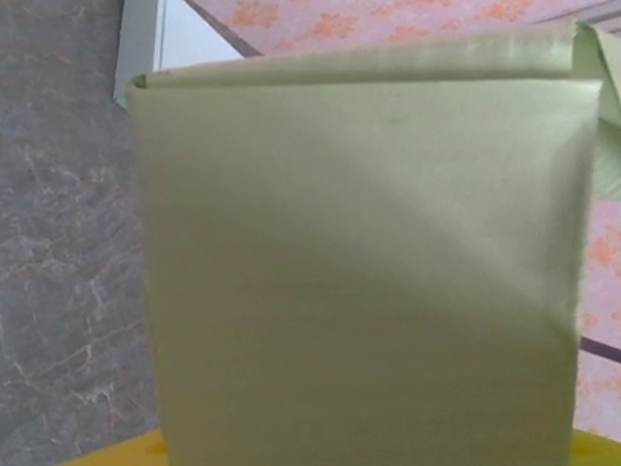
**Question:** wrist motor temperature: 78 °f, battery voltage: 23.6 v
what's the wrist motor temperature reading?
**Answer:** the wrist motor temperature is 78 °f.

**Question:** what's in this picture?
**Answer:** a pale green box-like object fills most of the view, with a grey marbled surface on the left and pink fabric with an orange floral pattern behind it.

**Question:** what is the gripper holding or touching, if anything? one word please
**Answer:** box

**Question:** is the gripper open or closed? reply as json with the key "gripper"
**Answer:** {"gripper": "open"}

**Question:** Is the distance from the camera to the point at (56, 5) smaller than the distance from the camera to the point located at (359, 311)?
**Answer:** No

